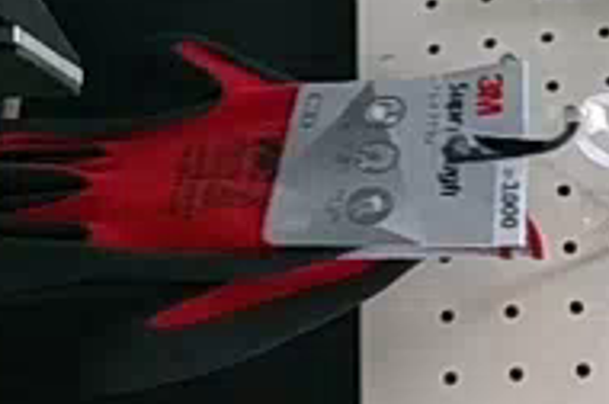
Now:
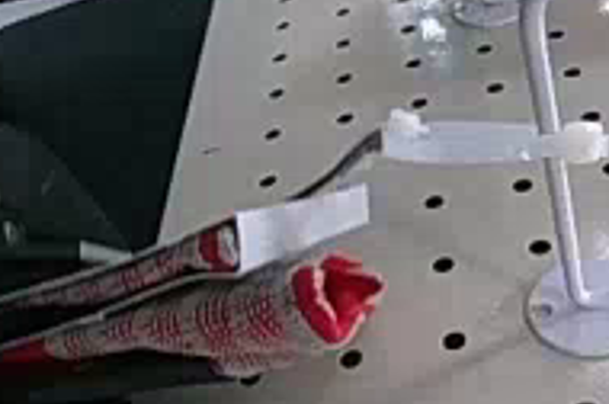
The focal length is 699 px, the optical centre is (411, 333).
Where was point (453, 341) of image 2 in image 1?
[569, 247]
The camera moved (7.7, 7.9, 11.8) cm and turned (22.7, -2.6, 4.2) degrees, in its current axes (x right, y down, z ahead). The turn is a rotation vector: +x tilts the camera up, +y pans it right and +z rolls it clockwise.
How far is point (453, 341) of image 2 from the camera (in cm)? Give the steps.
Same point in image 1: (569, 247)
Lens distortion: small
Without the rotation = (569, 247) rotated by (-22.7, 2.6, -4.2) degrees = (611, 516)
Shift in y = 516 − 341 = 175 px
Pixels from centre = 516 − 333 = 183 px
Depth = (focal length × move down − pixels from centre × move ahead) ÷ shift = (699 × 7.9 − 183 × 11.8) ÷ 175 = (5522.1 − 2159.4) ÷ 175 = 3362.7 ÷ 175 = 19.2 cm
